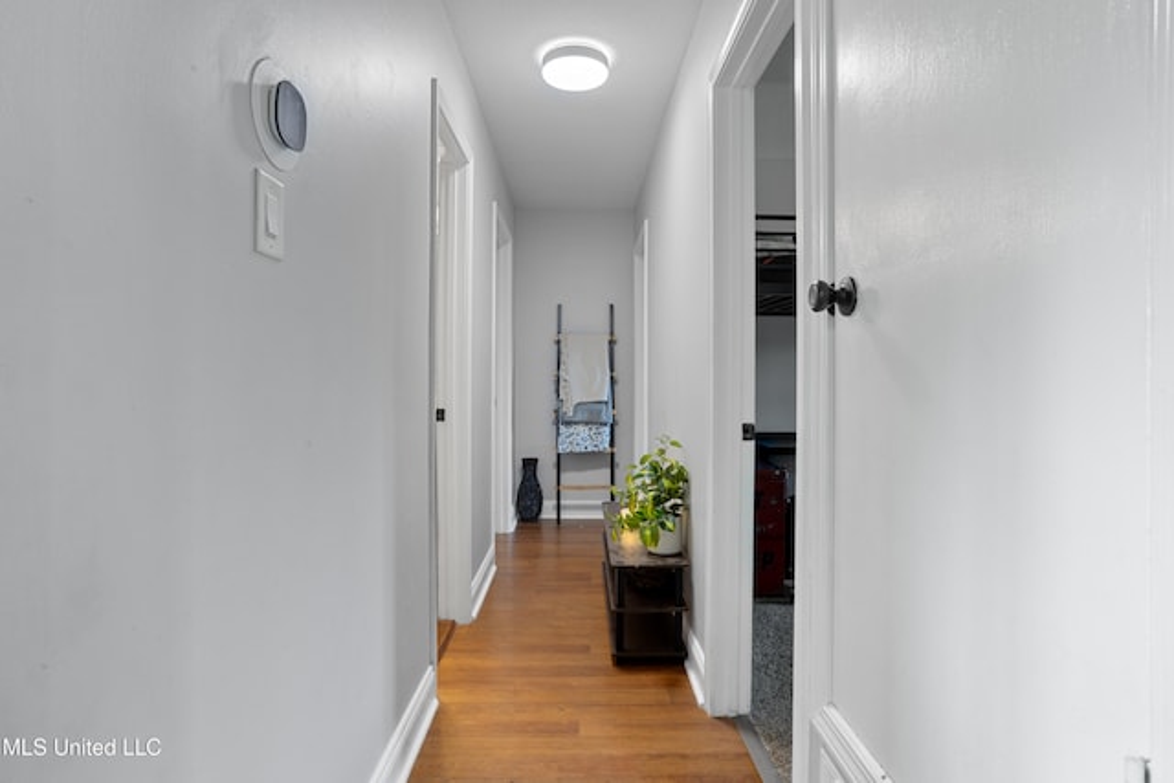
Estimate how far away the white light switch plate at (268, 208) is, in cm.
95.7
